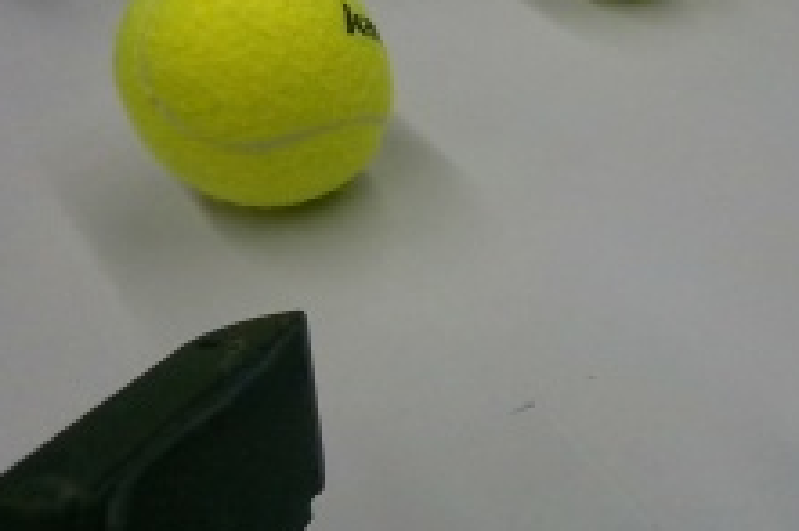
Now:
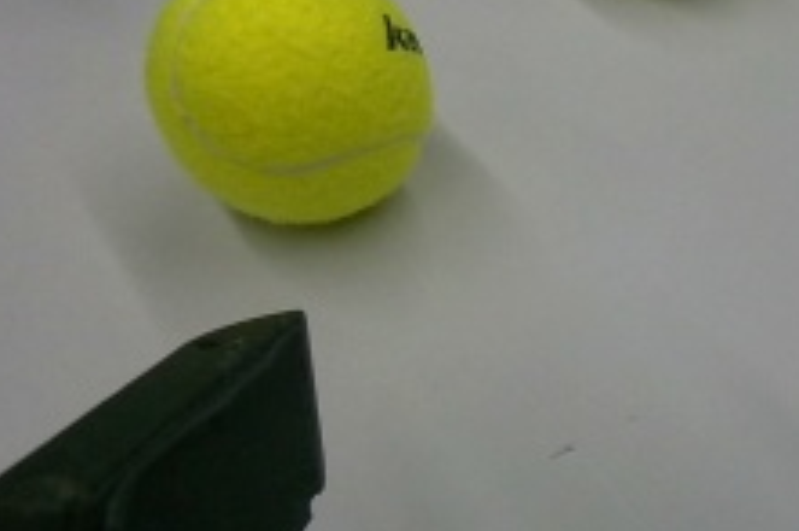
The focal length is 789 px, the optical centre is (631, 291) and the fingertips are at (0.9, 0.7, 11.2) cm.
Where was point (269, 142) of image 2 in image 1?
[233, 118]
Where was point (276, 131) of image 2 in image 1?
[240, 107]
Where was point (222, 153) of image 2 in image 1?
[187, 131]
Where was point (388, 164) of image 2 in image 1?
[351, 144]
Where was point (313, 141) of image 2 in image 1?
[276, 117]
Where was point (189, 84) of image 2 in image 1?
[156, 66]
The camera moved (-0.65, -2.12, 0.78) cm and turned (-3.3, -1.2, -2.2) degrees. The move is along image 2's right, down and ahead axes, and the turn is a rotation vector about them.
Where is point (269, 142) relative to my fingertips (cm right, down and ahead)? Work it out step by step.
In image 1: (233, 118)
Lens distortion: small
Corrected for the turn = (233, 118) rotated by (3.3, 1.2, 2.2) degrees = (256, 57)
Disparity in y = 57 - 142 = -85 px
Pixels from centre = 57 - 291 = -234 px
Depth = (focal length × move down - pixels from centre × move ahead) / disparity = (789 × (-2.12) - (-234) × 0.78) / (-85) = (-1672.68 - (-182.52)) / (-85) = -1490.16 / (-85) = 17.5 cm
Right of the camera = (x - centre x) × depth / focal length = (269 - 631) × 17.5 / 789 = -8.0 cm
Down from the camera = (y - centre y) × depth / focal length = (142 - 291) × 17.5 / 789 = -3.3 cm
From the fingertips = (right, down, depth) - fingertips = (-8.0, -3.3, 17.5) - (0.9, 0.7, 11.2) = (-8.9, -4.0, 6.3) cm
Between the fingers? no
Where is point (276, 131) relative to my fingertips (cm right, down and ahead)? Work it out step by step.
In image 1: (240, 107)
Lens distortion: small
Corrected for the turn = (240, 107) rotated by (3.3, 1.2, 2.2) degrees = (263, 46)
Disparity in y = 46 - 131 = -85 px
Pixels from centre = 46 - 291 = -245 px
Depth = (focal length × move down - pixels from centre × move ahead) / disparity = (789 × (-2.12) - (-245) × 0.78) / (-85) = (-1672.68 - (-191.1)) / (-85) = -1481.58 / (-85) = 17.4 cm
Right of the camera = (x - centre x) × depth / focal length = (276 - 631) × 17.4 / 789 = -7.8 cm
Down from the camera = (y - centre y) × depth / focal length = (131 - 291) × 17.4 / 789 = -3.5 cm
From the fingertips = (right, down, depth) - fingertips = (-7.8, -3.5, 17.4) - (0.9, 0.7, 11.2) = (-8.7, -4.2, 6.2) cm
Between the fingers? no
